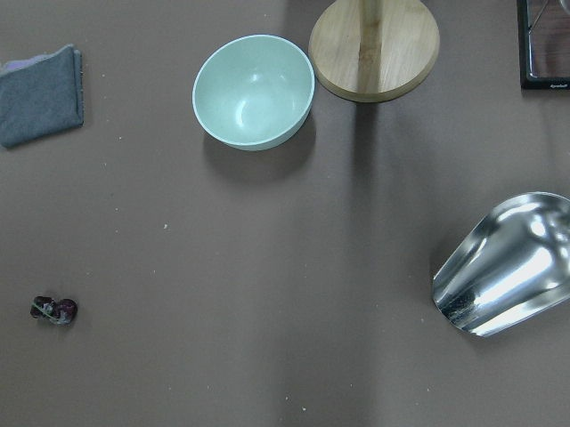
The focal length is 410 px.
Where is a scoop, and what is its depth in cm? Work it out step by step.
Pixel: (513, 266)
Endpoints: (484, 216), (533, 316)
Apparent span = √((533 - 484)² + (316 - 216)²) = 111 px
Real span ≈ 9.7 cm
Distance = focal length × real span / apparent span = 410 × 9.7 / 111 = 35.8 cm
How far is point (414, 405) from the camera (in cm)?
38.4
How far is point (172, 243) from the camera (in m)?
0.47
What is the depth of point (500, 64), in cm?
45.8
